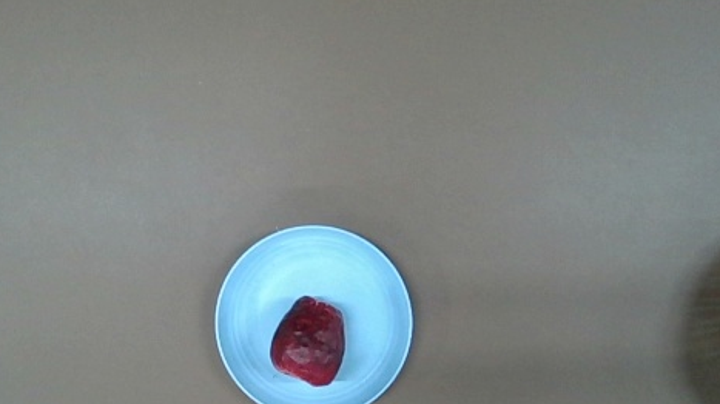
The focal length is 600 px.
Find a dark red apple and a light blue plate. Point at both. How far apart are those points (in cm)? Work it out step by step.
Dark red apple: pixel (307, 343), depth ~ 54.3 cm
Light blue plate: pixel (326, 262), depth ~ 61.4 cm
Difference across the image ~ 7.8 cm
Depth difference = 61.4 - 54.3 = 7.1 cm
Straight-line distance = sqrt(difference across the image**2 + depth difference**2) = sqrt(7.8**2 + 7.1**2) = 10.5 cm
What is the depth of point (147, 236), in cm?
62.4
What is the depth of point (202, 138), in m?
0.614
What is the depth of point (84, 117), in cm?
61.3
